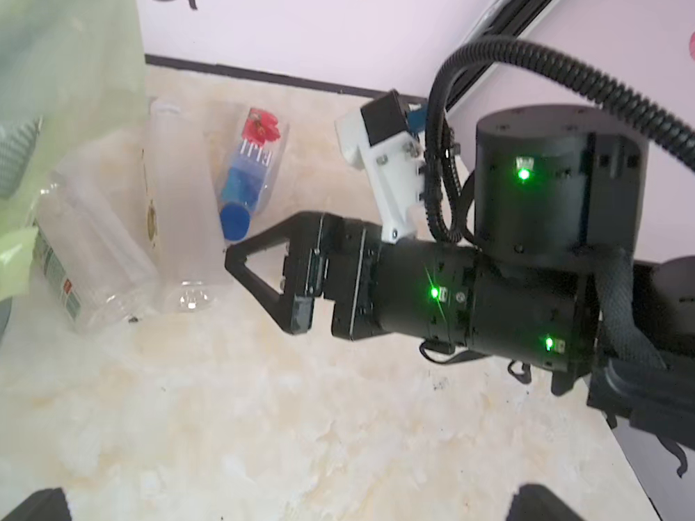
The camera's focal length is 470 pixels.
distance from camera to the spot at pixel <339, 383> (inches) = 17.8
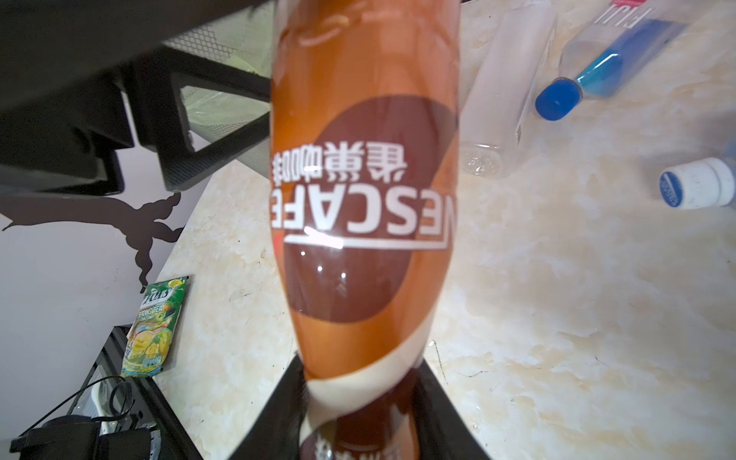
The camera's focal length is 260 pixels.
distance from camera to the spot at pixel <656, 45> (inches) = 9.3
